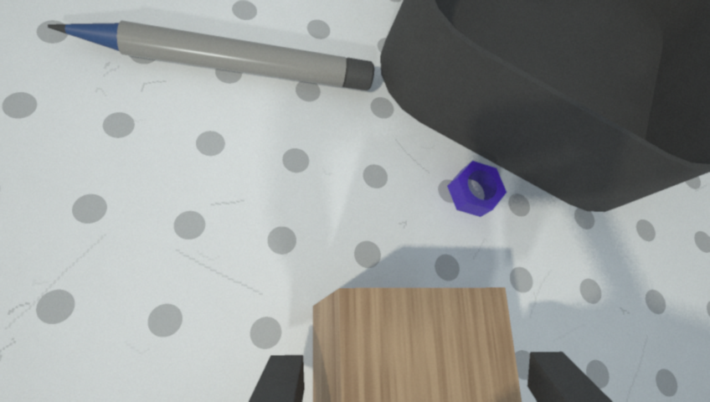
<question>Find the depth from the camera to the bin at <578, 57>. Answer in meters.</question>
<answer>approximately 0.222 meters</answer>
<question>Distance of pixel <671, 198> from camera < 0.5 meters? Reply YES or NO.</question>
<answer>YES</answer>
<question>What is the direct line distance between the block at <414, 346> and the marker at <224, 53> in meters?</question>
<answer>approximately 0.127 meters</answer>
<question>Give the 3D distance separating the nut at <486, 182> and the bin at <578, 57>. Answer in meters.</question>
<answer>approximately 0.098 meters</answer>
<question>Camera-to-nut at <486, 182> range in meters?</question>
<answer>approximately 0.183 meters</answer>
